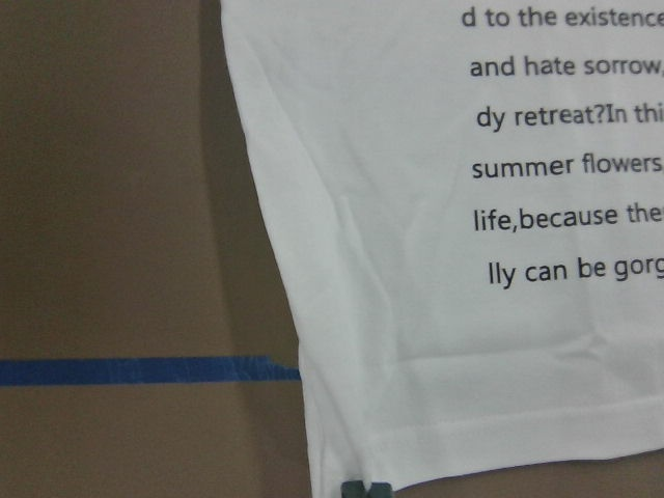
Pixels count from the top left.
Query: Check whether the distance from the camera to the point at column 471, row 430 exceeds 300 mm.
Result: no
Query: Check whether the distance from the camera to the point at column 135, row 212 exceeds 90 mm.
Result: yes
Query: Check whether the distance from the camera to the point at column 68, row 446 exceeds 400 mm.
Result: no
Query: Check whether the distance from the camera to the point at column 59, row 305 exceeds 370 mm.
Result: no
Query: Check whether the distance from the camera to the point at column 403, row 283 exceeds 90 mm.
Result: yes
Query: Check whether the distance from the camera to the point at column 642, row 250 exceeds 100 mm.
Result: yes
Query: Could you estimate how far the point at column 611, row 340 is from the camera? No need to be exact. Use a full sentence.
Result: In camera coordinates, the point at column 611, row 340 has a depth of 205 mm.
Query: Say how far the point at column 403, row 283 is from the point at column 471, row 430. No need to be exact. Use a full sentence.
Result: distance from the point at column 403, row 283 to the point at column 471, row 430 is roughly 66 mm
